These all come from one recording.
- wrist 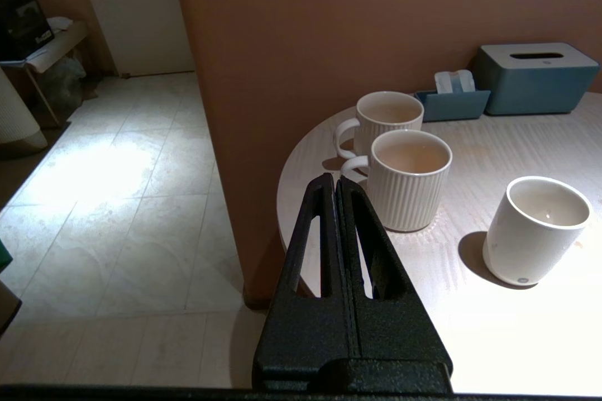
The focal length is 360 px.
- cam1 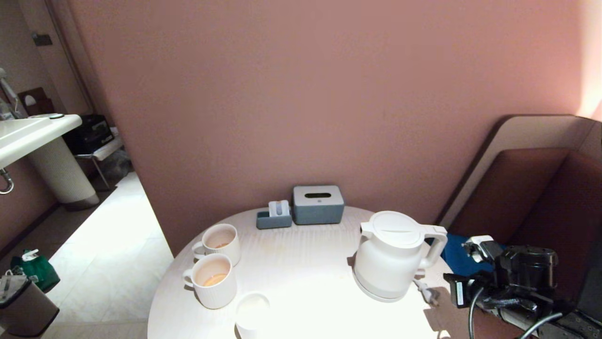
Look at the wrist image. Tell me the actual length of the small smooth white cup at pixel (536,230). 0.120 metres
